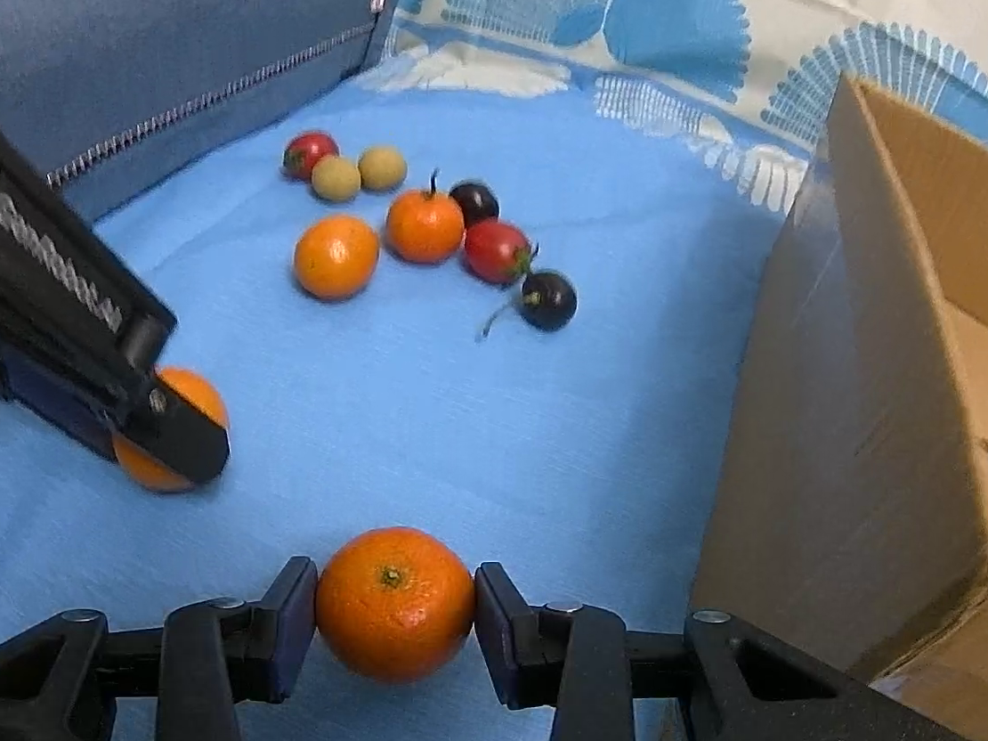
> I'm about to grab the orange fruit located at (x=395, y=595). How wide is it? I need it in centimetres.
about 3.3 centimetres
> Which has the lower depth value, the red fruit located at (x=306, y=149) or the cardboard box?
the cardboard box
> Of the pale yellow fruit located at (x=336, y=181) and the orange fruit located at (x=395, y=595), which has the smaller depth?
the orange fruit
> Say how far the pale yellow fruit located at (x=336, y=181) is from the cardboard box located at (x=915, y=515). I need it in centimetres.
about 32.1 centimetres
